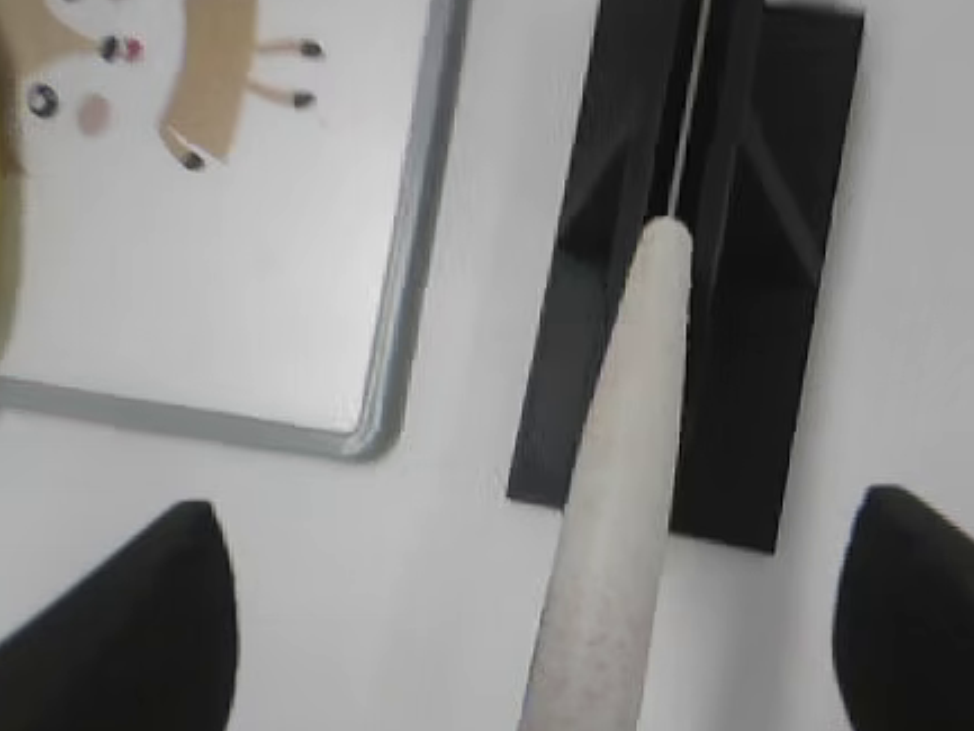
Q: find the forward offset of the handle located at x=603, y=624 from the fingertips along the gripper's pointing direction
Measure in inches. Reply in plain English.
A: Only counting the approach direction, the handle located at x=603, y=624 is forward of the fingertip plane by 1.7 inches.
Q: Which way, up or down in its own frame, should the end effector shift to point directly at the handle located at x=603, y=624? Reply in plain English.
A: For pointing at the handle located at x=603, y=624, the required vertical shift in the gripper's frame is down.
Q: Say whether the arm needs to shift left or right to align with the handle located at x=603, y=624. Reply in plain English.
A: The handle located at x=603, y=624 is positioned to the gripper's right.
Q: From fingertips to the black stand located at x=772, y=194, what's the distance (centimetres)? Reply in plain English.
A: From the end effector fingertips to the black stand located at x=772, y=194 it is 15.8 centimetres.
